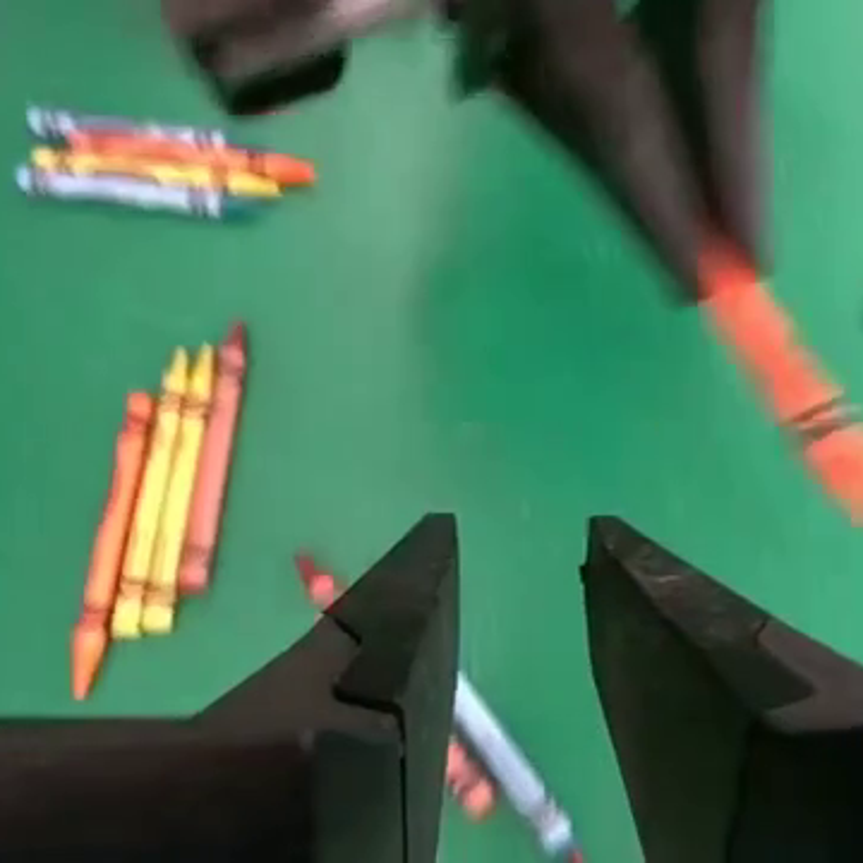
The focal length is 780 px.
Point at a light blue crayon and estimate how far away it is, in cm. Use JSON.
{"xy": [507, 765], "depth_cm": 21.1}
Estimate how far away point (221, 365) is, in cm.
25.8
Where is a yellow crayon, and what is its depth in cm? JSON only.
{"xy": [166, 420], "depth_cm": 24.9}
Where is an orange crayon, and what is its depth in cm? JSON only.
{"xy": [92, 638], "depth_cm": 22.5}
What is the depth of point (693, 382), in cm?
26.0
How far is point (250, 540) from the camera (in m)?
0.241
